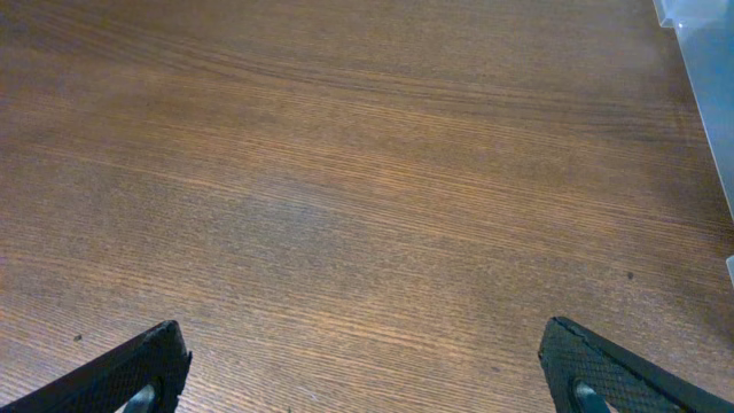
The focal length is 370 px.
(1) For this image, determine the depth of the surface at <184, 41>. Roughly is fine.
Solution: 0.33 m
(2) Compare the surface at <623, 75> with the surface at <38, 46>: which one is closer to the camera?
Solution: the surface at <623, 75>
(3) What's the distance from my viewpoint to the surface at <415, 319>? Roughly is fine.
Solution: 0.21 m
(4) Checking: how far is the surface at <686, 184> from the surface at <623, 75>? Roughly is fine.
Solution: 0.10 m
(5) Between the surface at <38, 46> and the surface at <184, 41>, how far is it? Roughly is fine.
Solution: 0.14 m
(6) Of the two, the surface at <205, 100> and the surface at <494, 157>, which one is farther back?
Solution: the surface at <205, 100>
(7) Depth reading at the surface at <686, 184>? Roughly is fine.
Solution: 0.24 m
